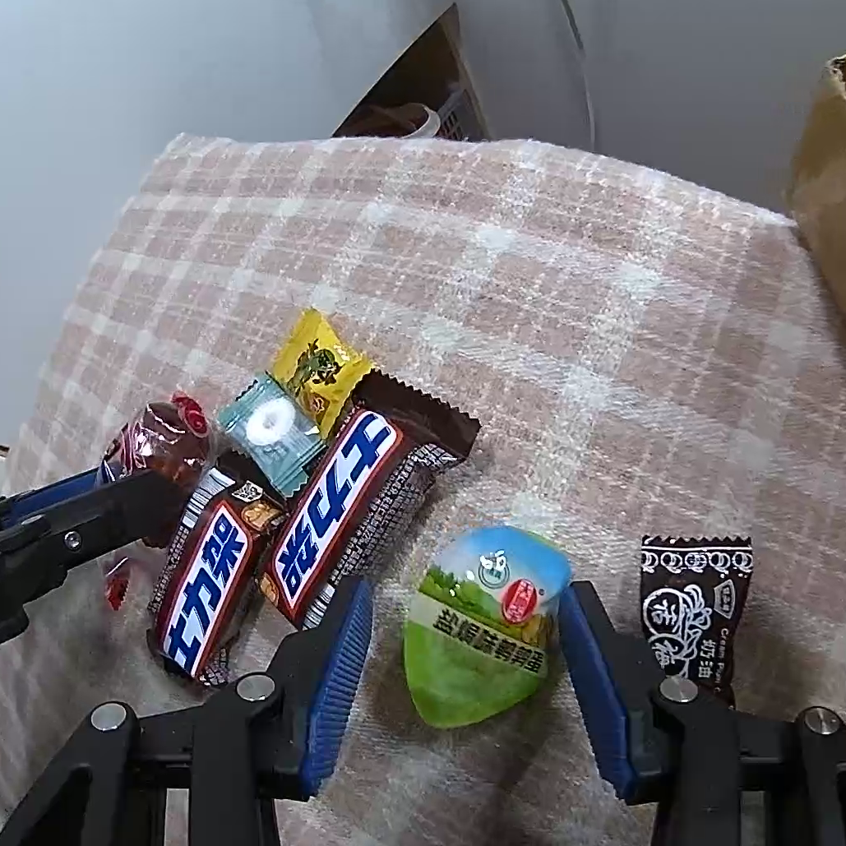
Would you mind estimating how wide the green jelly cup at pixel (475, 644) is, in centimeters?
3.4 centimeters
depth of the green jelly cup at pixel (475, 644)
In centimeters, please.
11.0 centimeters
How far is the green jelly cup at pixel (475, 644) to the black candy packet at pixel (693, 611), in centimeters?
5.2 centimeters
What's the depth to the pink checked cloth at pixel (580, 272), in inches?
5.6 inches
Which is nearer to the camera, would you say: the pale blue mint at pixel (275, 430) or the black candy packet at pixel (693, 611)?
The black candy packet
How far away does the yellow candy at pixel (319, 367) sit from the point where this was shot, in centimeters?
15.0 centimeters
